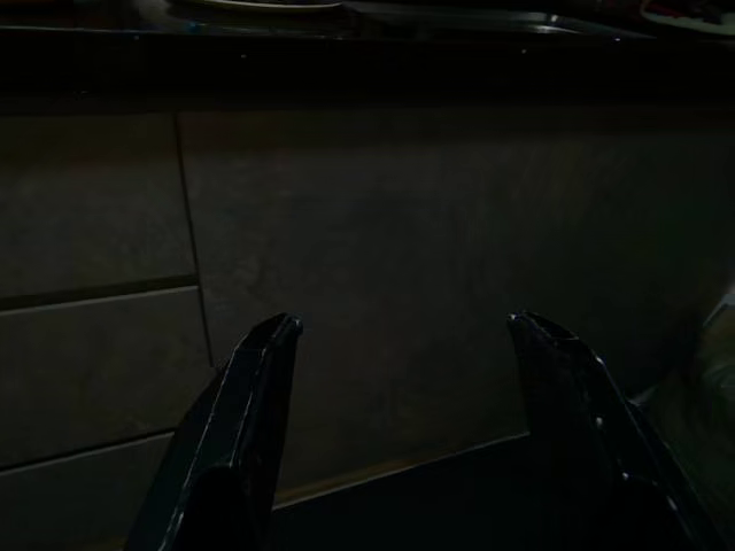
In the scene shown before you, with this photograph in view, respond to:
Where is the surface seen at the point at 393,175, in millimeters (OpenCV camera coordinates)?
(27, -111, 535)

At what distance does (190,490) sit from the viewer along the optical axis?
62 mm

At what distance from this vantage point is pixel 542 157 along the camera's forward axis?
59.2cm

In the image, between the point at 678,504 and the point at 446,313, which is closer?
the point at 678,504

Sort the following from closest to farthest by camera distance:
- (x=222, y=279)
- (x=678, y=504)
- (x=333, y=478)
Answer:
(x=678, y=504), (x=222, y=279), (x=333, y=478)

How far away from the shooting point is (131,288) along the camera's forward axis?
0.51m

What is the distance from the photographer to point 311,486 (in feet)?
2.86

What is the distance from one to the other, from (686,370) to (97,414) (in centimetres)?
98.5

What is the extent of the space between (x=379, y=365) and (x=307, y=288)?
0.668ft

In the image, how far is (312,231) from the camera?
546 mm

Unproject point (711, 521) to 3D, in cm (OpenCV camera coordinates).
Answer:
(4.4, 3.2, 6.0)

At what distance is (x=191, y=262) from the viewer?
1.696 feet

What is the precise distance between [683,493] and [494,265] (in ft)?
2.07

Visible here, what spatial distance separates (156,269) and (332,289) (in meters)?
0.21

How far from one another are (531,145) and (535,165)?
1.29 inches

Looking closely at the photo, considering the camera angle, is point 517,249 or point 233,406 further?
point 517,249

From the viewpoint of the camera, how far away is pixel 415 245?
23.79 inches

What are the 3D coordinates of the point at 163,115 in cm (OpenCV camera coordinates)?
(-18.3, -13.9, 41.6)

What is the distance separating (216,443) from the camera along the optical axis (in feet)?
0.22

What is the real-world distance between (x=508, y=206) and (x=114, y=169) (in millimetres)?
459

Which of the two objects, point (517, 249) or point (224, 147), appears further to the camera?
point (517, 249)

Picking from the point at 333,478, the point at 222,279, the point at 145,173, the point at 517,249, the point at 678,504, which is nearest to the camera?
the point at 678,504

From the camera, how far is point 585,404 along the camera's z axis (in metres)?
0.08
